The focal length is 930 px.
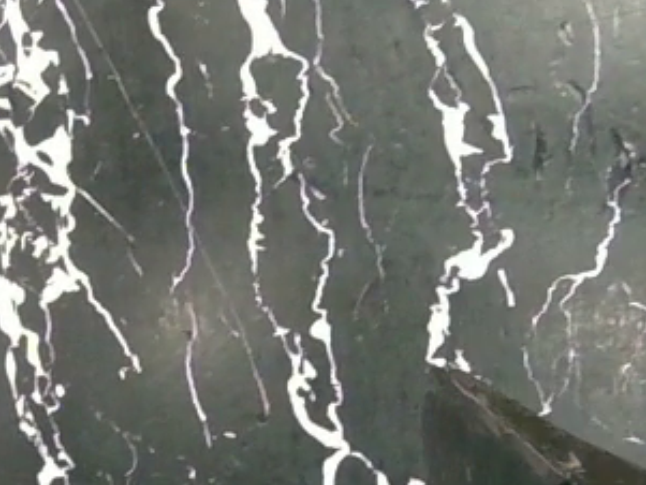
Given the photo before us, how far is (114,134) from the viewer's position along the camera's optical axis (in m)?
0.33

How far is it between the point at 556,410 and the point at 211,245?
12.5cm

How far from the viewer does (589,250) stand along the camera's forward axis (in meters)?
0.27

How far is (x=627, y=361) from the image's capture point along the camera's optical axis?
274 mm

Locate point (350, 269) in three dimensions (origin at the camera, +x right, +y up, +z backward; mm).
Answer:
(8, -9, -304)

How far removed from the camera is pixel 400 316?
300 mm

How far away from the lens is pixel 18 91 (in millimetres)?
347

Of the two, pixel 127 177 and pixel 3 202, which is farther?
pixel 3 202

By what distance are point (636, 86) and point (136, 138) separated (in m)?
0.16

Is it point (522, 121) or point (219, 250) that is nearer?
point (522, 121)

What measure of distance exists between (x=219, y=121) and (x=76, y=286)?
0.305ft

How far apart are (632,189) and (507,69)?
4.7cm

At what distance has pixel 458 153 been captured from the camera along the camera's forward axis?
11.11 inches

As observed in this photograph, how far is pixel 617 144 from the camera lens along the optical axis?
0.26 meters

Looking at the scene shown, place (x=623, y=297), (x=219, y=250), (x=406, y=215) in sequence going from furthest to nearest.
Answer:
1. (x=219, y=250)
2. (x=406, y=215)
3. (x=623, y=297)

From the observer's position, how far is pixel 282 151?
30.6cm

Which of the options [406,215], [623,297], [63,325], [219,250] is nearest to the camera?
[623,297]

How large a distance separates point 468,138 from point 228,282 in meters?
0.10

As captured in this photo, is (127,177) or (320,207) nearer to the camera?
(320,207)

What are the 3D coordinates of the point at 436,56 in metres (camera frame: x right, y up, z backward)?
(0.032, 0.054, -0.279)

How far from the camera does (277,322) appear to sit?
31.9 cm

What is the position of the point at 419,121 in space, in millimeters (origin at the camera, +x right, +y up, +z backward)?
(28, 36, -285)
